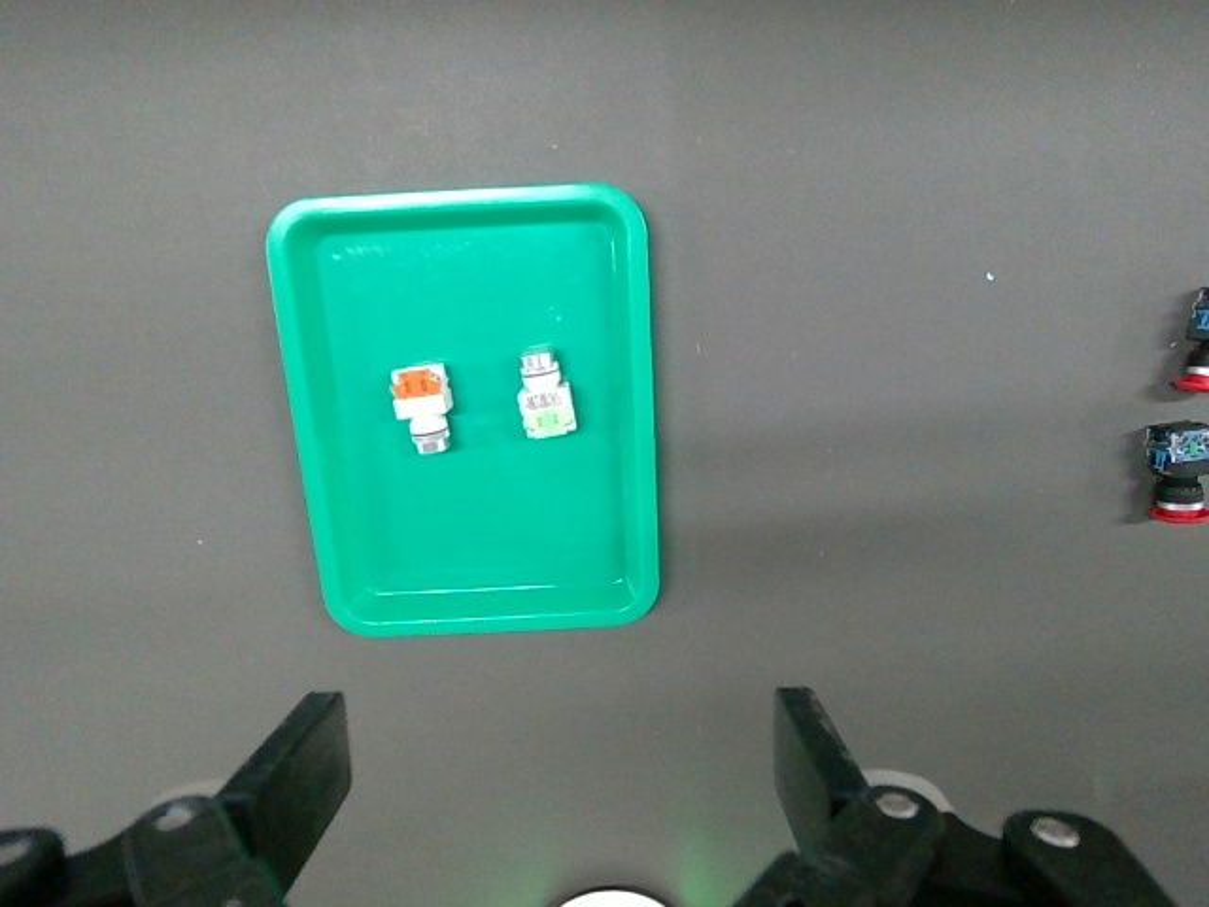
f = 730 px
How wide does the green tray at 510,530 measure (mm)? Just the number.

262

